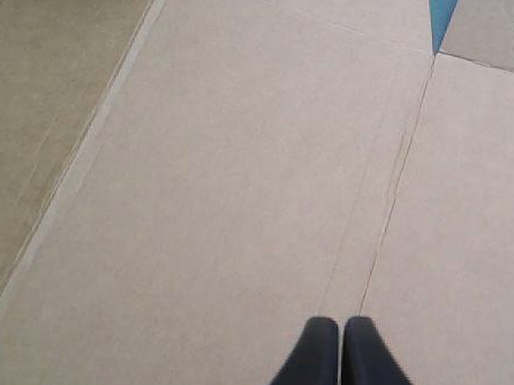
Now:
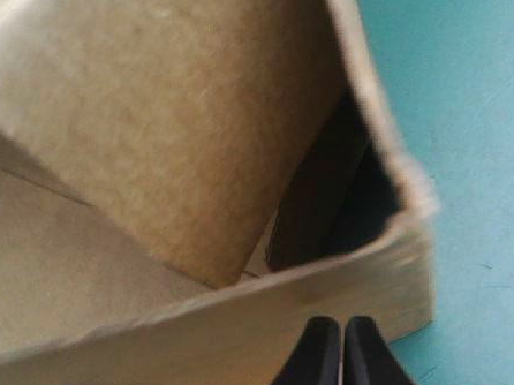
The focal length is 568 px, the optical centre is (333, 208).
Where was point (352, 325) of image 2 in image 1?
on the gripper
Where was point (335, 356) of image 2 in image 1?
on the gripper
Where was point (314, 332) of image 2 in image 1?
on the gripper
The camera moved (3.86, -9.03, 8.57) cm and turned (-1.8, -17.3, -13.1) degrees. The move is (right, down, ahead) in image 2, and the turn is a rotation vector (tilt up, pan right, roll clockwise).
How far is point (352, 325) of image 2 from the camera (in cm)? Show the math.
Match in image 1: it moves with the camera, so can't triangulate
Depth by eye: about 11.3 cm
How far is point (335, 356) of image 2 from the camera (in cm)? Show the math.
Match in image 1: it moves with the camera, so can't triangulate
Depth by eye: about 10.0 cm
